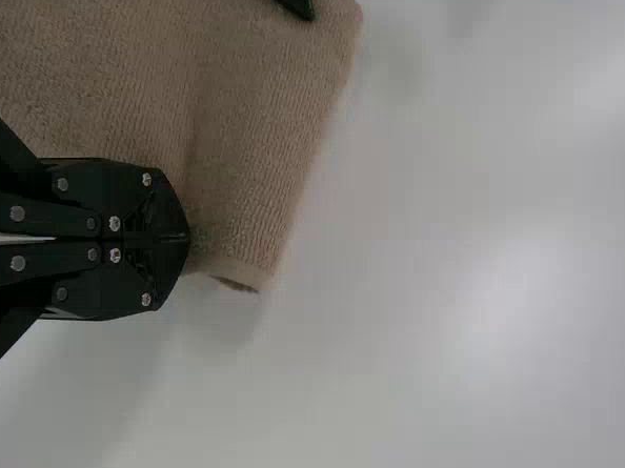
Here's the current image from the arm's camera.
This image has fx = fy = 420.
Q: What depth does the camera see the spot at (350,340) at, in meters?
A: 0.249 m
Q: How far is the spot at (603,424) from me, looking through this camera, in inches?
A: 11.9 in
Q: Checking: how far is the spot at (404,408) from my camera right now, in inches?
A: 9.9 in
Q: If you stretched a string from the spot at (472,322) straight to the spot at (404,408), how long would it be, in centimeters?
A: 7.6 cm
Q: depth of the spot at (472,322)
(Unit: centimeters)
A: 27.8 cm
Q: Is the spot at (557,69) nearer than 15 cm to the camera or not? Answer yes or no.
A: No
